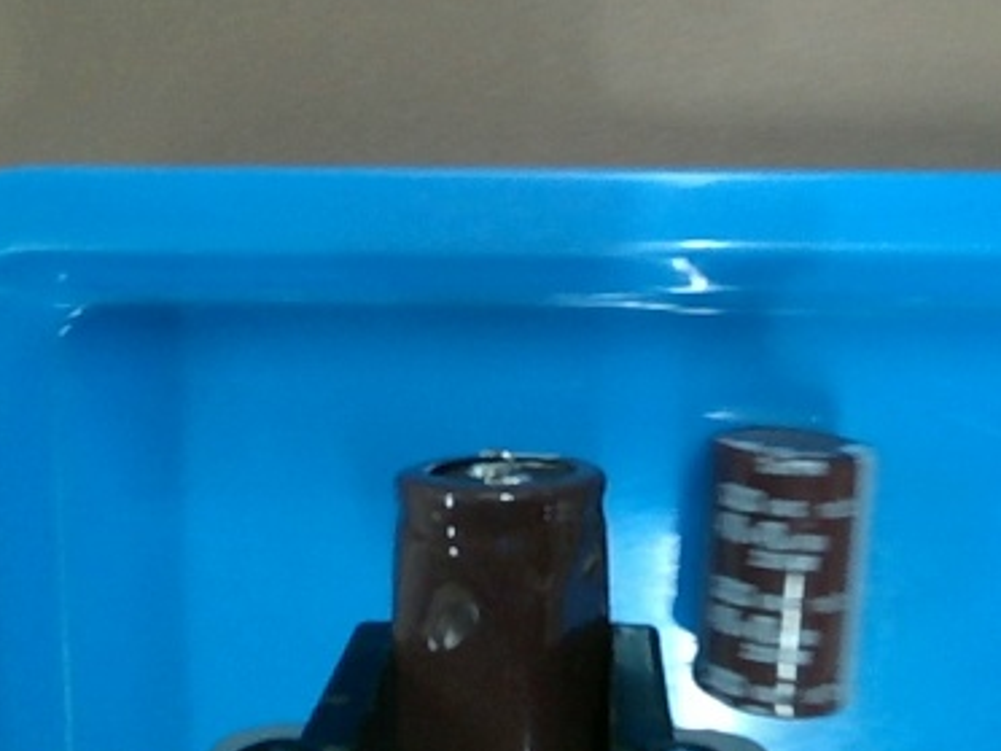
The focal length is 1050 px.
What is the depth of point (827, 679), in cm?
17.8
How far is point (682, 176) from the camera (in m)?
0.165
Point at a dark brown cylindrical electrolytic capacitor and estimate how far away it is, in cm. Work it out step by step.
Position in the image: (789, 485)
Endpoints: (772, 713), (793, 431)
Size in the image = √((793 - 772)² + (713 - 431)²) = 283 px
True size ≈ 4.8 cm
Depth = focal length × true size / size in the image = 1050 × 4.8 / 283 = 17.8 cm
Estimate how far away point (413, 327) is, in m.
0.199
